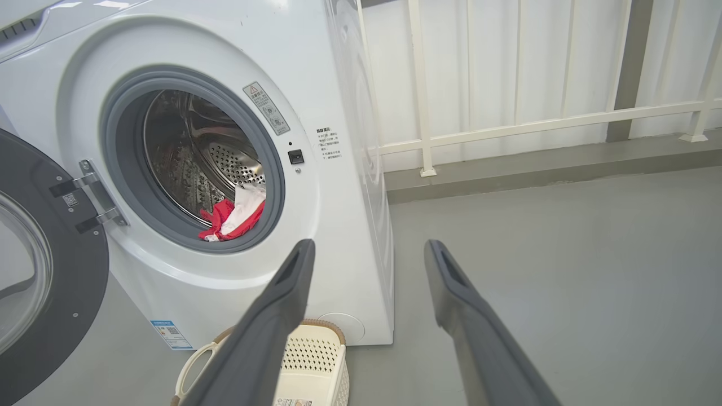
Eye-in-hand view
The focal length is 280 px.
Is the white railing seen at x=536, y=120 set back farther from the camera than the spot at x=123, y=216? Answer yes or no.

Yes

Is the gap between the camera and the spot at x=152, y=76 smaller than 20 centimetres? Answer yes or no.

No

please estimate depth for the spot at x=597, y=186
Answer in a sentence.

The distance between the lens and the spot at x=597, y=186 is 101.4 centimetres.

